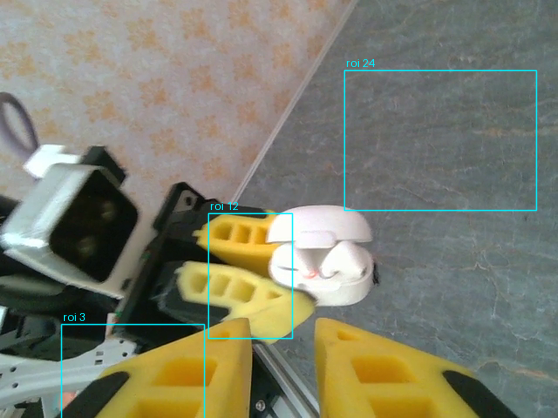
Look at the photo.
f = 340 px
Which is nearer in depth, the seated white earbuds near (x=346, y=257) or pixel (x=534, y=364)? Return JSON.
{"answer": "seated white earbuds near (x=346, y=257)"}
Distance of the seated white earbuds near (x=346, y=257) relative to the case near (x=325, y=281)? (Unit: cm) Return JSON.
{"answer_cm": 1.5}
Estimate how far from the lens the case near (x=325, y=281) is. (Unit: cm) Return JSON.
{"answer_cm": 14.5}
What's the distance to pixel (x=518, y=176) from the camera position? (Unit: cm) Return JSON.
{"answer_cm": 36.9}
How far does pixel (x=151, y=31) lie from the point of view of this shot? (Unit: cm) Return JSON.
{"answer_cm": 57.9}
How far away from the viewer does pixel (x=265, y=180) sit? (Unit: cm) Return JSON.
{"answer_cm": 66.1}
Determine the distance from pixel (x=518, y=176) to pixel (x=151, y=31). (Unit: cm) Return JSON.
{"answer_cm": 59.1}
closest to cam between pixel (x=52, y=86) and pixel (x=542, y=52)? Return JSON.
{"answer": "pixel (x=542, y=52)"}
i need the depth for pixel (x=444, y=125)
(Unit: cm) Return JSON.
{"answer_cm": 45.1}
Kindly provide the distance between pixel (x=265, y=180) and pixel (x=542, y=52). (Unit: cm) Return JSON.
{"answer_cm": 44.9}
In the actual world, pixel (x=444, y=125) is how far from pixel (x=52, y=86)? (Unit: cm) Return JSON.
{"answer_cm": 58.9}
